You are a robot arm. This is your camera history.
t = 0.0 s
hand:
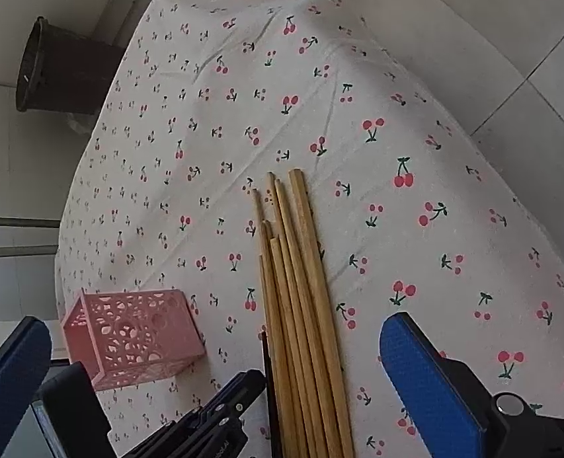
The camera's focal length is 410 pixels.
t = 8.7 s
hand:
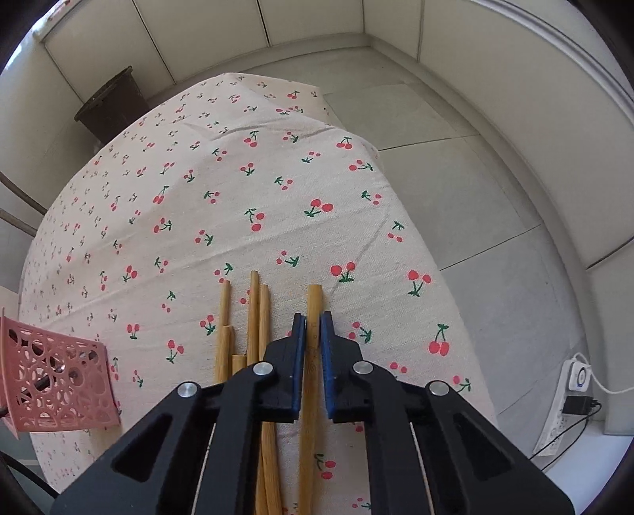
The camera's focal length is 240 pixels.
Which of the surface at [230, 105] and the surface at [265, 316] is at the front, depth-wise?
surface at [265, 316]
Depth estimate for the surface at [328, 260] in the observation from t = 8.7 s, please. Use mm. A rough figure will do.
136
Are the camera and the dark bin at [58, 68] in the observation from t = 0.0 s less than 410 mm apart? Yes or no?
no
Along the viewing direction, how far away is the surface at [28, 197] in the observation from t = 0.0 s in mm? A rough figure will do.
873
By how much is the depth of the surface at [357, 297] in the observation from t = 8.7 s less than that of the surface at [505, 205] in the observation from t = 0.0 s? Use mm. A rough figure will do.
76
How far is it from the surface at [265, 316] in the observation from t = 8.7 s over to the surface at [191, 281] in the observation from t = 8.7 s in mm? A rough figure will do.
56
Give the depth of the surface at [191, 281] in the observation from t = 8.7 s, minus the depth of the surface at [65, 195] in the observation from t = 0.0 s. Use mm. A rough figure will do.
-814
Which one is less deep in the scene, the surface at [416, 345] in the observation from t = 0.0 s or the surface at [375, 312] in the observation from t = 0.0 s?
surface at [416, 345] in the observation from t = 0.0 s
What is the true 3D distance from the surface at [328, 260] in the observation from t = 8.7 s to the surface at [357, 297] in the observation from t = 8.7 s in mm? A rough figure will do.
26
